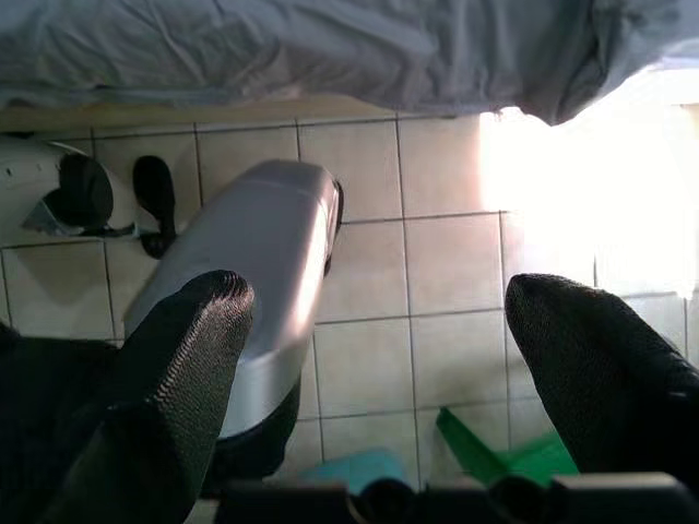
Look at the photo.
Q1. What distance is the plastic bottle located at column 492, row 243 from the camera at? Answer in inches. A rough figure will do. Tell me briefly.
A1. There isn't a plastic bottle in this view.

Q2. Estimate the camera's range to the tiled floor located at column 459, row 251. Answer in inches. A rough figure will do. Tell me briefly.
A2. It's 33 inches away.

